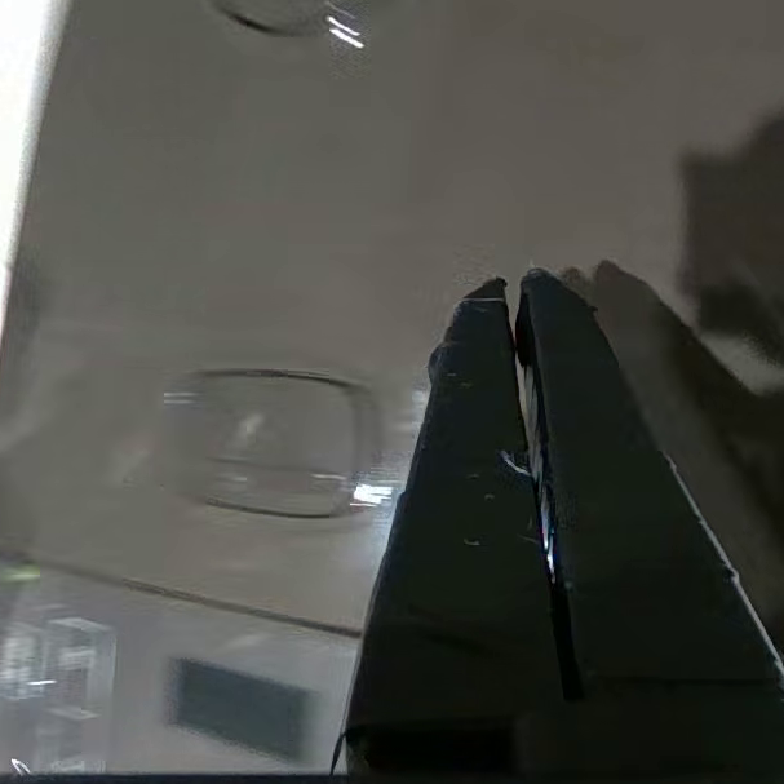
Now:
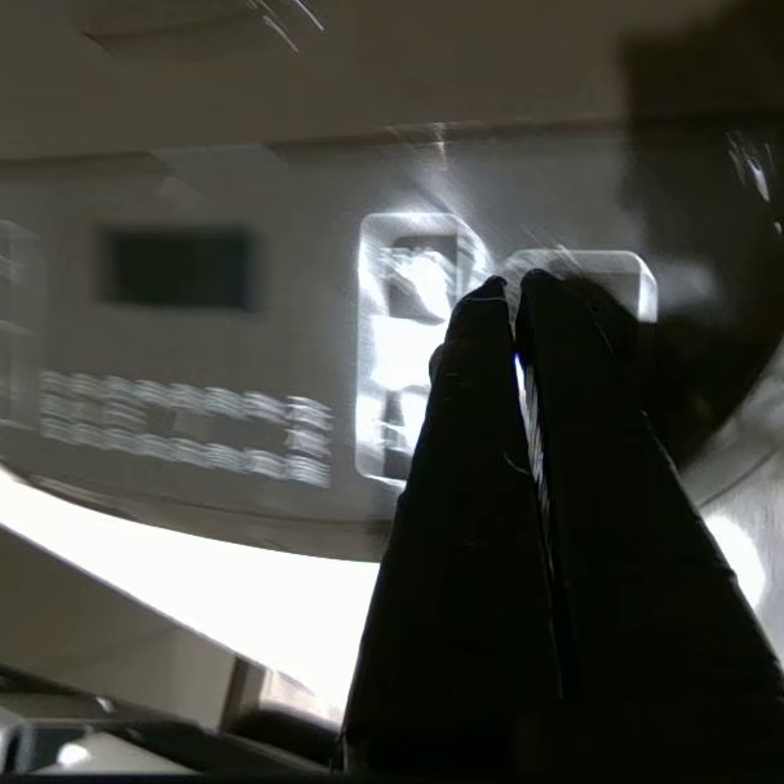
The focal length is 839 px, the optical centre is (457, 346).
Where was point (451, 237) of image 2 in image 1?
hidden
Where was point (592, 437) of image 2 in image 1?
on the gripper
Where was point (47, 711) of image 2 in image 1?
out of view
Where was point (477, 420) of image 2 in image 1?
on the gripper
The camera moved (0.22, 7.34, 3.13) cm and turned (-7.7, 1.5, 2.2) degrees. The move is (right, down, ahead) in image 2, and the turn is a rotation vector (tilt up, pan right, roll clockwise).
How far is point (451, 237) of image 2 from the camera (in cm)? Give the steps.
Same point in image 1: hidden, so can't triangulate
Depth ≈ 14.2 cm
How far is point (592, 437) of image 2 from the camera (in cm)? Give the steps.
Same point in image 1: it moves with the camera, so can't triangulate
Depth ≈ 9.8 cm
